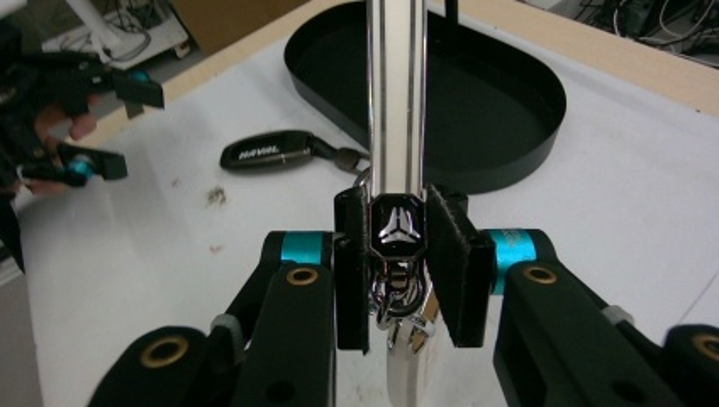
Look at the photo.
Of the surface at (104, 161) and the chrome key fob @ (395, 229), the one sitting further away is the surface at (104, 161).
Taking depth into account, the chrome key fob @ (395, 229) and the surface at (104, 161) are 9.8in apart.
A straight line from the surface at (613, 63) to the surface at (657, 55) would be 1.6in long.
